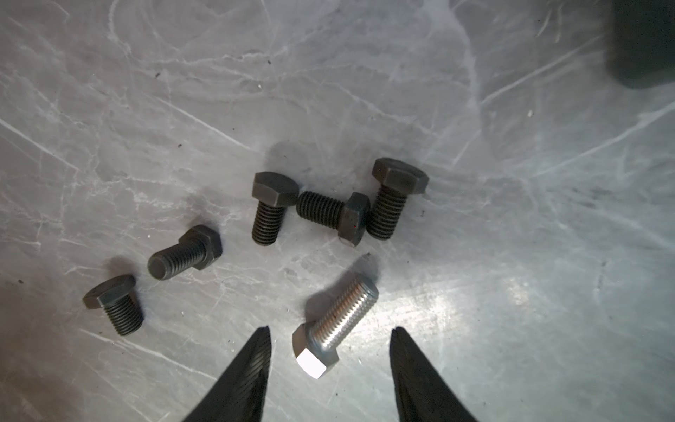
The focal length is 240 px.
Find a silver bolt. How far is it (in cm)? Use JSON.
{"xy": [317, 337], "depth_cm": 12.2}
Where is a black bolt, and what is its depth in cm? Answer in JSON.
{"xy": [109, 296], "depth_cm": 14.4}
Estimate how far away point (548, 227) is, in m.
0.108
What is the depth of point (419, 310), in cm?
12.6
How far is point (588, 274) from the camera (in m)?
0.108
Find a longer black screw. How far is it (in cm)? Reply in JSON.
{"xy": [331, 213], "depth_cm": 11.4}
